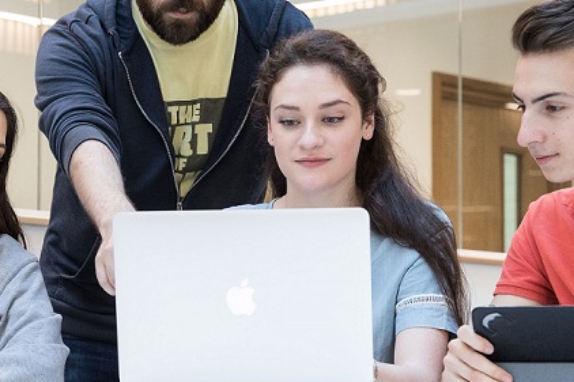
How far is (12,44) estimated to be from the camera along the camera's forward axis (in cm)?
397

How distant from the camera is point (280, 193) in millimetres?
2292

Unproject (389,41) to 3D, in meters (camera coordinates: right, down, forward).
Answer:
(0.40, -0.58, 5.26)

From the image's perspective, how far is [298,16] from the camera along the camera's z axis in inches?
102

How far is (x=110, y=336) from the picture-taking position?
2.41 m

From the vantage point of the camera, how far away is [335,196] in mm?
2193

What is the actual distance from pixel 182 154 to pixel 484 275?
2612mm

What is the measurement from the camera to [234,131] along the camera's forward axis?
2461 millimetres

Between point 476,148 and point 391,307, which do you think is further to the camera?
point 476,148

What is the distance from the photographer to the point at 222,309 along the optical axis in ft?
4.77

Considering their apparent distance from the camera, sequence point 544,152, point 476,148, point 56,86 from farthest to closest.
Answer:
point 476,148 > point 56,86 > point 544,152

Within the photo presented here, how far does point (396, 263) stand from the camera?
2.09 metres

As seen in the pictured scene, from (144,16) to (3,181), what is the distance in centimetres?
39

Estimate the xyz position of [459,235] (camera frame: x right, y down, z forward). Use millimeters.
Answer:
(651, 170, 5088)

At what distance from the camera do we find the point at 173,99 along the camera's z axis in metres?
2.47

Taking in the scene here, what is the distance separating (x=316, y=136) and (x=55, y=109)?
0.51m

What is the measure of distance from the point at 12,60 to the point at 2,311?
186 cm

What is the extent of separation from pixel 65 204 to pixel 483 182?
3133mm

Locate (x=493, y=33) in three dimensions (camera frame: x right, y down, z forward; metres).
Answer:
(0.83, -0.63, 5.42)

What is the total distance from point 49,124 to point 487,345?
3.74ft

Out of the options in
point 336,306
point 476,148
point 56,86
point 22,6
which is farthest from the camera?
point 476,148

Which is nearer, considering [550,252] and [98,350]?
[550,252]
